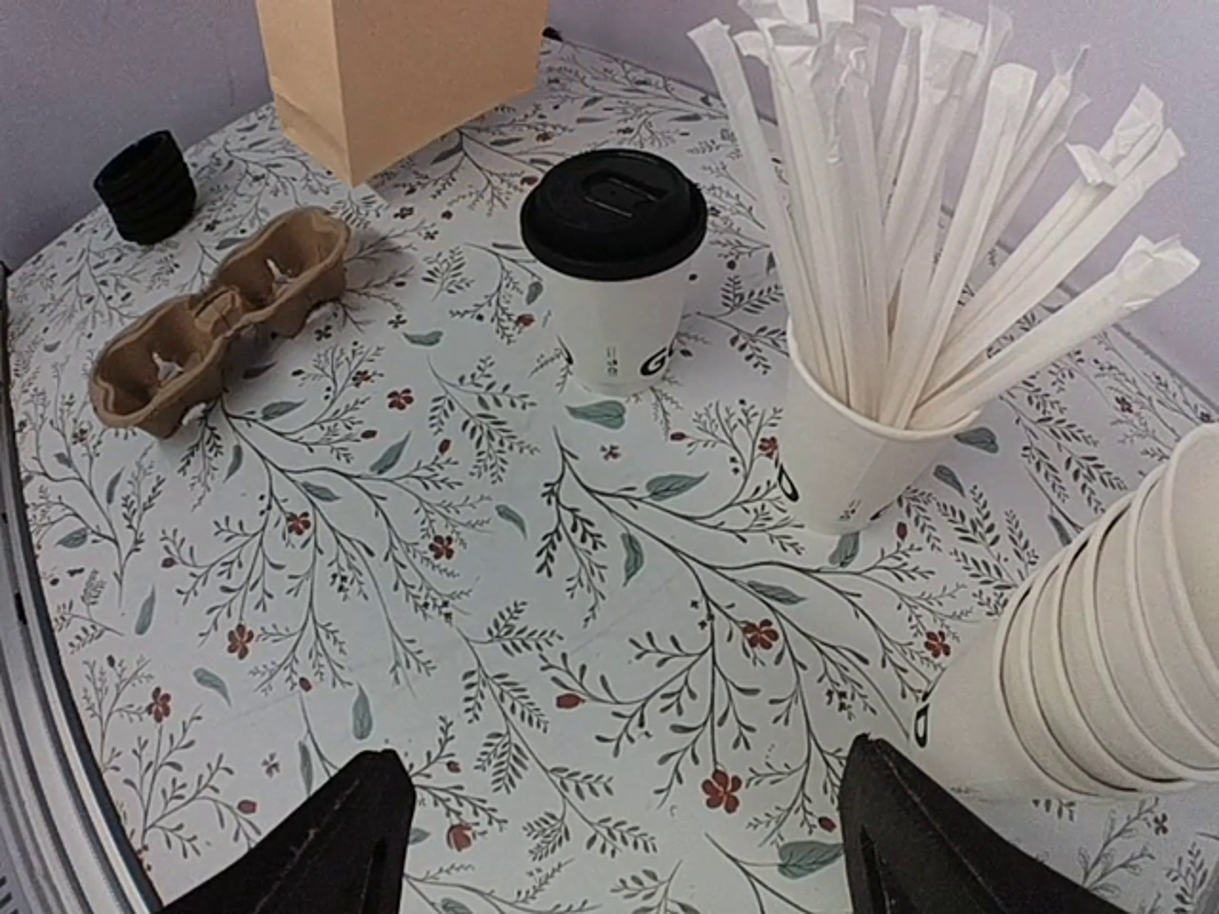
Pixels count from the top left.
**Question:** If the image were mistakenly rotated 180 degrees, which side of centre would the brown pulp cup carrier land on, left or right?
**Answer:** right

**Question:** Once the picture is given a quarter turn to the right, is the lid positioned lower or higher than the brown pulp cup carrier?
**Answer:** lower

**Question:** Should the photographer's focus distance for the brown pulp cup carrier be set nearer or farther compared with that for the lid?
**Answer:** farther

**Question:** If the camera faces along -z, as in OpenGL, which would have the smaller z coordinate, the lid or the brown pulp cup carrier?
**Answer:** the brown pulp cup carrier

